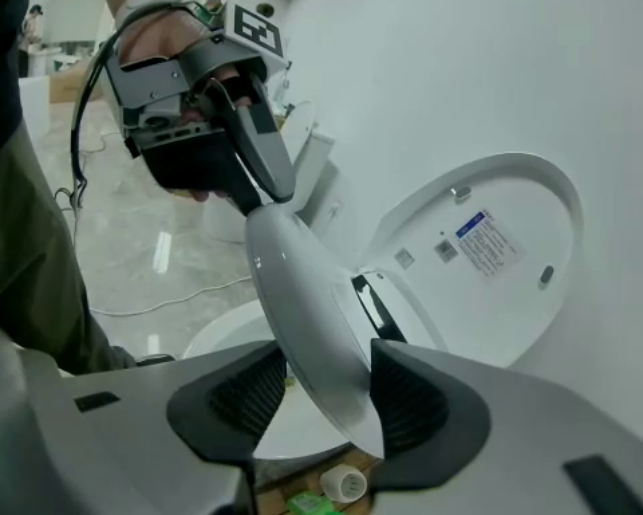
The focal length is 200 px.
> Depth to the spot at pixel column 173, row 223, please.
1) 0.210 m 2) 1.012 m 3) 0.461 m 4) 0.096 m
2) 1.012 m
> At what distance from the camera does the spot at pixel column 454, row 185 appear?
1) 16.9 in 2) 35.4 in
1) 16.9 in
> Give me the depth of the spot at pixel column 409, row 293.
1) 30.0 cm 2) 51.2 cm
2) 51.2 cm
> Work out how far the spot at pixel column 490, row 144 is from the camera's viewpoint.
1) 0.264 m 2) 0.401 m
2) 0.401 m
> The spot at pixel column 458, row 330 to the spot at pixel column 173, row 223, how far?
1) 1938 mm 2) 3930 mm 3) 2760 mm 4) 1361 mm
4) 1361 mm
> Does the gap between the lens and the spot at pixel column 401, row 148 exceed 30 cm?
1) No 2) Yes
2) Yes
